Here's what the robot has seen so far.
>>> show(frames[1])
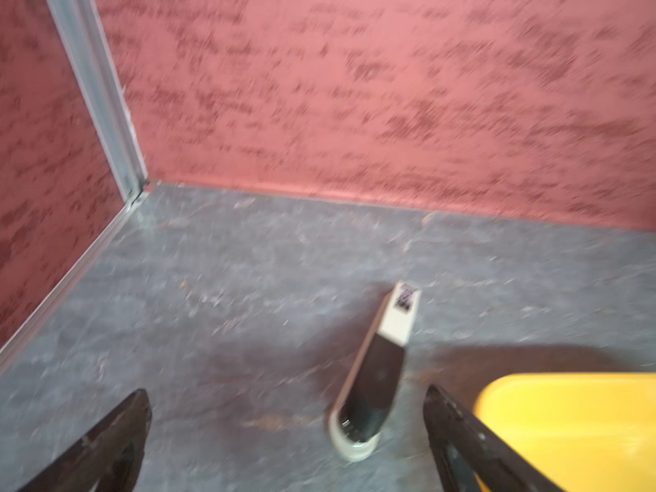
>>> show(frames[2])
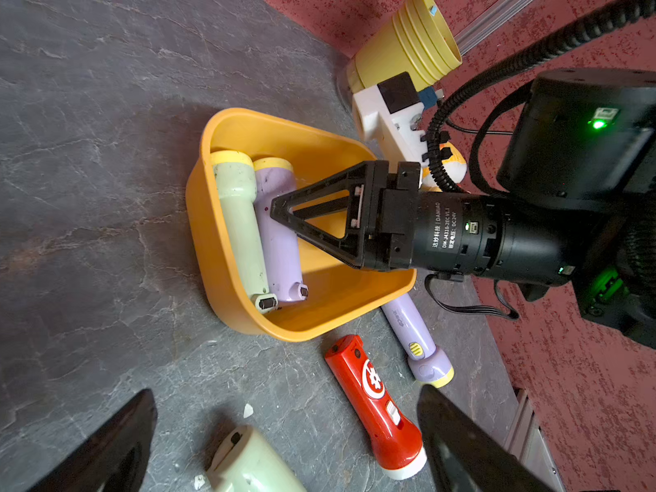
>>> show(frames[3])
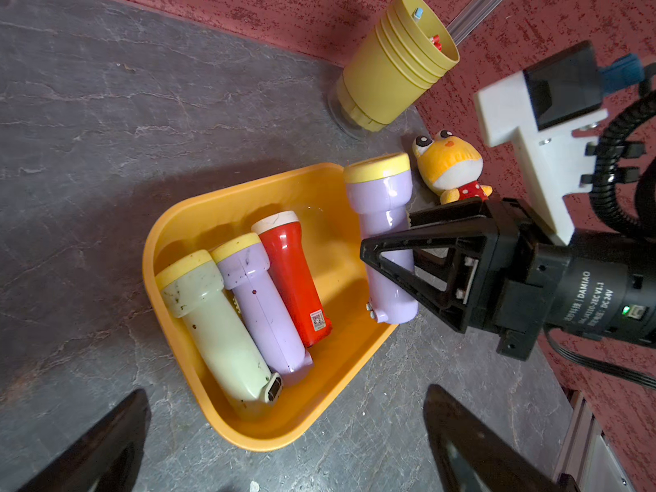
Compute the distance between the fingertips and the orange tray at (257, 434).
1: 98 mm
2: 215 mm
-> 1
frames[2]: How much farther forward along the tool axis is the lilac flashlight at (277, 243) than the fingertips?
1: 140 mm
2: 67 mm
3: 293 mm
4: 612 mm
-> 1
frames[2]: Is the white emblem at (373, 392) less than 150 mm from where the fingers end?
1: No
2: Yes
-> 1
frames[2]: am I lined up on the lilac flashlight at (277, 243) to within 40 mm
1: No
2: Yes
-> 2
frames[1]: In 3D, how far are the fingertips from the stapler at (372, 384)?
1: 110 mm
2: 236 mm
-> 1
